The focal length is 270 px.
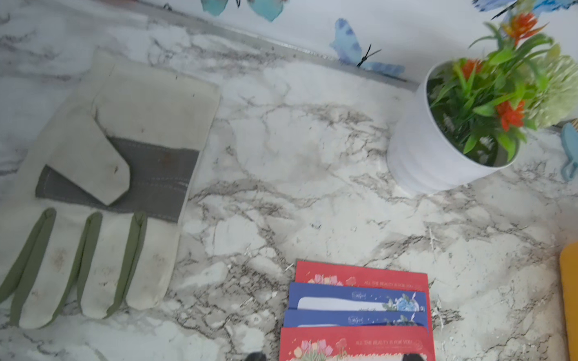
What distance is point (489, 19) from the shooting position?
1.183 ft

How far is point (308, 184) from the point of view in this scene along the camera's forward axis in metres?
0.330

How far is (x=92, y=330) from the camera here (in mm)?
244

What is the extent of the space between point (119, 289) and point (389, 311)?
0.861 feet

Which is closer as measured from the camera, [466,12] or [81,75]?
[81,75]

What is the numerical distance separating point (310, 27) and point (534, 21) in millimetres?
277

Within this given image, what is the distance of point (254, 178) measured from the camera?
12.62 inches

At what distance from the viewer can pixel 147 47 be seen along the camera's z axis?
1.188ft

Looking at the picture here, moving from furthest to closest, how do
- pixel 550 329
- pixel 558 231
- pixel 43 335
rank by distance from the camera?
1. pixel 558 231
2. pixel 550 329
3. pixel 43 335

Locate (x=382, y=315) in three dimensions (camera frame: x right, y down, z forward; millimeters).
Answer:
(105, 141, 282)

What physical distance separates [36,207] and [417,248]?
15.04 inches

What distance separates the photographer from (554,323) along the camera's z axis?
31.6 centimetres

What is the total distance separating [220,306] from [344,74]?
0.332m

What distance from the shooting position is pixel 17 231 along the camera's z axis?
0.855ft

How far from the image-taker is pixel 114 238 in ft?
0.879

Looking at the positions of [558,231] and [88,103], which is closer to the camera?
[88,103]

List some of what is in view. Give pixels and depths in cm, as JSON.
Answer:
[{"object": "potted plant", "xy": [487, 99], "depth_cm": 22.1}]

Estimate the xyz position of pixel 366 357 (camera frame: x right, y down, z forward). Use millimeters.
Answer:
(82, 173, 262)
